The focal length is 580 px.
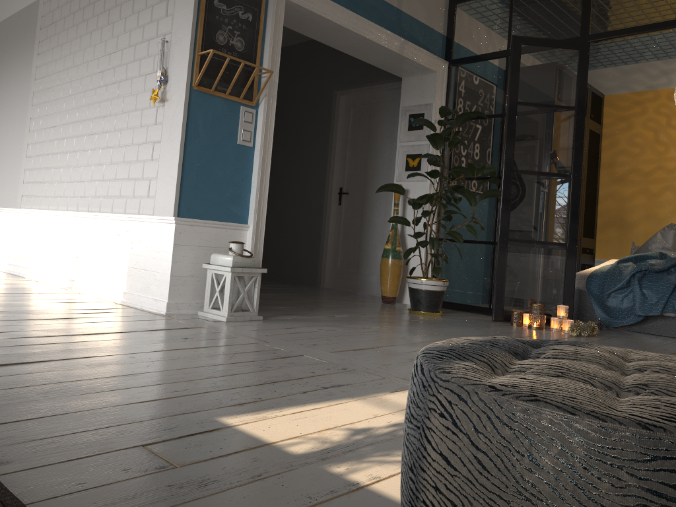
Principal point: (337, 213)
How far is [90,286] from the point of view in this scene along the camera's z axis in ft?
14.0

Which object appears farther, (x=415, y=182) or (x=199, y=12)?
(x=415, y=182)

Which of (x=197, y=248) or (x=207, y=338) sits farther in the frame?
(x=197, y=248)

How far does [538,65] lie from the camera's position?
4732 mm

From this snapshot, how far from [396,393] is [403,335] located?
4.80 feet

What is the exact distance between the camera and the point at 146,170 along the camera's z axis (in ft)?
12.6

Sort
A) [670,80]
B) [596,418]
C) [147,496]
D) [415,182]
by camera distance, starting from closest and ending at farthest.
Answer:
[596,418], [147,496], [415,182], [670,80]

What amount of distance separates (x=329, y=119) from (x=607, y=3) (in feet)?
10.5

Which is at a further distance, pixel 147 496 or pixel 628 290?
pixel 628 290

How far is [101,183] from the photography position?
4.26 m

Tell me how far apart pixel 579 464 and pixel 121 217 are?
12.5 feet

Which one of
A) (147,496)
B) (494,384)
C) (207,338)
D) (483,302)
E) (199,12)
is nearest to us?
(494,384)

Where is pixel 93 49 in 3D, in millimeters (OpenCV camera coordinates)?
(-1921, -1291, 4586)

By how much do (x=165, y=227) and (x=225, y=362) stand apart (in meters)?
1.54

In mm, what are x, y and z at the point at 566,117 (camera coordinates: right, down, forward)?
(1843, -774, 4719)

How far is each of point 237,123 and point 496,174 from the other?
2471 mm

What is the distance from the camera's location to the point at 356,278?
6.49 metres

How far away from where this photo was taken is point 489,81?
536 cm

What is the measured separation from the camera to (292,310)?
4.30 meters

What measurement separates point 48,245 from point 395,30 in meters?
3.49

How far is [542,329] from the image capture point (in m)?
4.38

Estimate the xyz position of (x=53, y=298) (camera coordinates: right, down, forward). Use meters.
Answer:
(-1.89, 0.56, 3.88)

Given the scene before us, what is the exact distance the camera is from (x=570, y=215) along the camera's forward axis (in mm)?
4672
